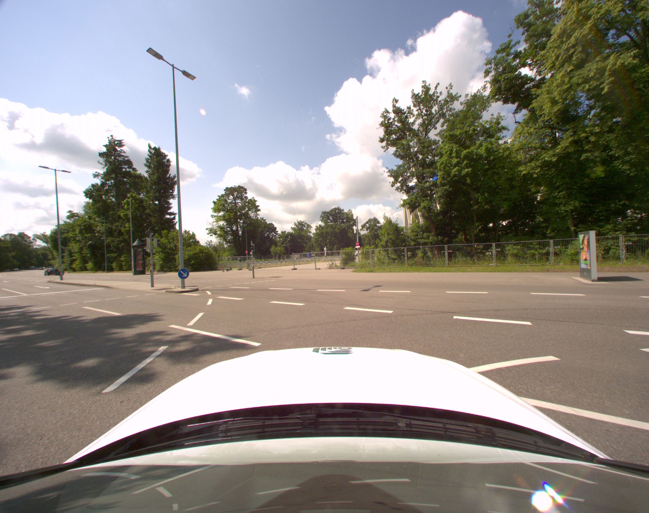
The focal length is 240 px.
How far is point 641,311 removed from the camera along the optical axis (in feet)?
19.1

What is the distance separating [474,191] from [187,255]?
127ft

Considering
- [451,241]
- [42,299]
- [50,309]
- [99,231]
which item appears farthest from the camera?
[99,231]

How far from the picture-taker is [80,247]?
68723 mm

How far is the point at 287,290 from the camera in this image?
39.1 ft

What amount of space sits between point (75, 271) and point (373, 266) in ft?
318

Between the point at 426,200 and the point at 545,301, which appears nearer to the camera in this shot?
the point at 545,301

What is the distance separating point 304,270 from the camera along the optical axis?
28.4 metres

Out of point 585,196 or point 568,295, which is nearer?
point 568,295

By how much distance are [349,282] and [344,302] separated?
6729 millimetres

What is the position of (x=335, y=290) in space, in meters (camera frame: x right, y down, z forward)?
(0.29, 1.67, 11.43)

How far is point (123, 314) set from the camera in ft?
24.3

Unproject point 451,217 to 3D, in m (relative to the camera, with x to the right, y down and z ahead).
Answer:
(12.28, -3.76, 24.38)

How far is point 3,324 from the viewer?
269 inches

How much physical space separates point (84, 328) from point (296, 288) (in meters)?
8.14

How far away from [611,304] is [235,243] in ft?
231

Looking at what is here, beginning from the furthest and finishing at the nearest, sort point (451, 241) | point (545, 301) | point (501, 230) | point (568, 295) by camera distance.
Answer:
point (501, 230)
point (451, 241)
point (568, 295)
point (545, 301)

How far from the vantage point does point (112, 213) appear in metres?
51.2

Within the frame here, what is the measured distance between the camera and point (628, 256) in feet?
54.1

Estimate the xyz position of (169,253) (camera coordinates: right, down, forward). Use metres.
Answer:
(-26.49, -0.33, 40.39)

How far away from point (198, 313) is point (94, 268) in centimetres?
7400

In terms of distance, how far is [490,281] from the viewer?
515 inches

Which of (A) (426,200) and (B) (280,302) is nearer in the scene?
(B) (280,302)
